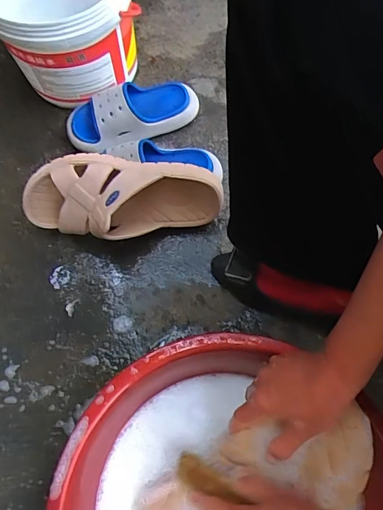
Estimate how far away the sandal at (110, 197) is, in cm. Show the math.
Edges: (25, 185), (221, 210)
True span across the line of sight ≈ 28.7 cm
Span in the image = √((221 - 25)² + (210 - 185)²) = 198 px
Focal length ≈ 410 px
Distance = focal length · true span / span in the image = 410 · 28.7 / 198 = 59.4 cm
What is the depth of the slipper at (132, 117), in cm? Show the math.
Edges: (66, 131), (196, 94)
True span across the line of sight ≈ 22.6 cm
Span in the image = √((196 - 66)² + (131 - 94)²) = 135 px
Distance = focal length · true span / span in the image = 410 · 22.6 / 135 = 68.6 cm
